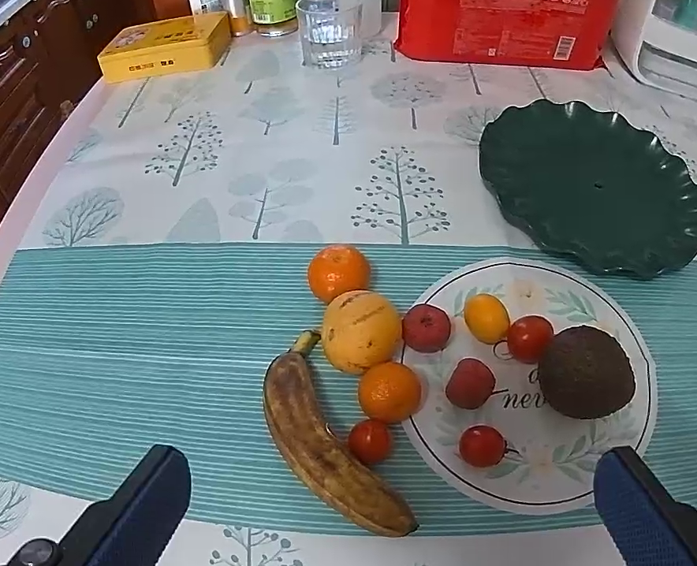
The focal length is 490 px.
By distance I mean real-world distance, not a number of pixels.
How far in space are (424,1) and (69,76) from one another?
1556 millimetres

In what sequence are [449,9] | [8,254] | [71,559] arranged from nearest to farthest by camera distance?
[71,559] < [8,254] < [449,9]

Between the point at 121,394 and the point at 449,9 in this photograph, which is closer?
the point at 121,394

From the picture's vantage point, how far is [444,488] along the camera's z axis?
0.920 ft

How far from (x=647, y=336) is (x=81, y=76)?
1960 millimetres

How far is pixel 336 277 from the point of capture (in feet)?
1.124

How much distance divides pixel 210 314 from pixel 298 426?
133 mm

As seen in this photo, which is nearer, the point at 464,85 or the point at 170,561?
the point at 170,561

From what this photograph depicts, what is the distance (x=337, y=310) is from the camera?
30.7cm

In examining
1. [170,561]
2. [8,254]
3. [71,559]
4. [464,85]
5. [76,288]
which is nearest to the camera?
[71,559]

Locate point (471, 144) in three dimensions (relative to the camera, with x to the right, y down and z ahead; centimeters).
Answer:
(12.4, -14.3, 47.3)

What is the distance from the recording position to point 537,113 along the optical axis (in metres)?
0.471

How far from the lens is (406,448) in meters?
0.298

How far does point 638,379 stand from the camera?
0.313 metres

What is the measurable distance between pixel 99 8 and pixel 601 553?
221.9 cm

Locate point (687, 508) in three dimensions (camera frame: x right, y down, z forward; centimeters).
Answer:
(6.5, 4.3, 7.0)

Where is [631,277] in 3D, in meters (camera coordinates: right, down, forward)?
(0.242, -0.008, 0.368)

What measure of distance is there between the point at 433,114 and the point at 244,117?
0.210 metres

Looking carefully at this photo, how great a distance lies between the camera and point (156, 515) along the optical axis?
9.2 cm

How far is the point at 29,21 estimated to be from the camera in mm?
1180

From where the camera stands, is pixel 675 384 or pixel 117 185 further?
pixel 117 185

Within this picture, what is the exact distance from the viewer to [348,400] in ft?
1.052

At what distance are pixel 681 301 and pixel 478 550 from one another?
10.88 inches
